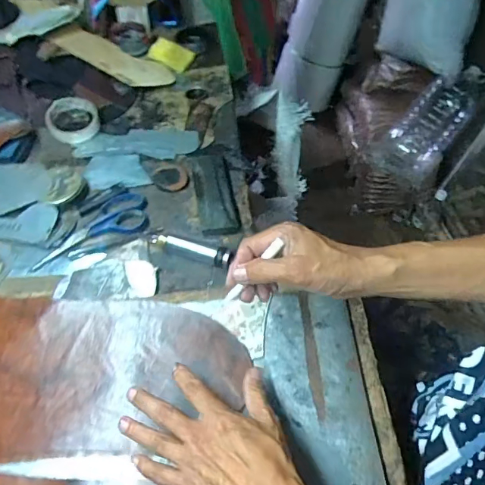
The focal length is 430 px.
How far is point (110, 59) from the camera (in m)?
0.84
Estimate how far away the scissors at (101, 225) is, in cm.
61.7
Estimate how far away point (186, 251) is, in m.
0.56
